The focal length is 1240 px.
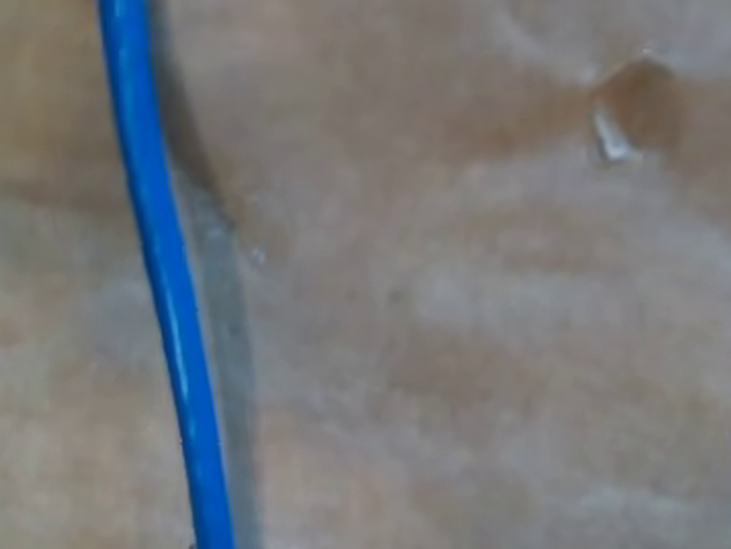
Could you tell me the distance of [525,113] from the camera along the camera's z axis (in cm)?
21.0

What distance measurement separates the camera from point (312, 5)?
21.0 centimetres

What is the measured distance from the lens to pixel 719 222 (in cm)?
20.6

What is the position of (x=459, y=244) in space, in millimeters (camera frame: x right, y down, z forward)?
(16, -5, 216)

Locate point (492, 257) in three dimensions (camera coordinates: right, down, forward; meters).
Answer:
(0.022, -0.003, 0.216)

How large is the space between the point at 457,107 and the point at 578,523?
77 mm

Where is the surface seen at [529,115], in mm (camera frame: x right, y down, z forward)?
(28, -27, 209)

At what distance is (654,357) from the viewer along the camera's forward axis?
8.35 inches

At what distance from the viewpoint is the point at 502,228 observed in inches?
8.44

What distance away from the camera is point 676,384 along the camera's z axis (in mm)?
212

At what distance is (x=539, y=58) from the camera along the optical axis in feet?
0.68

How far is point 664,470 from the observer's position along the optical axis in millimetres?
215

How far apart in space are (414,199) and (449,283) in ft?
0.05

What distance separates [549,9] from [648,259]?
0.04m

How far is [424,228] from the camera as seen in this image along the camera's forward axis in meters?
0.22
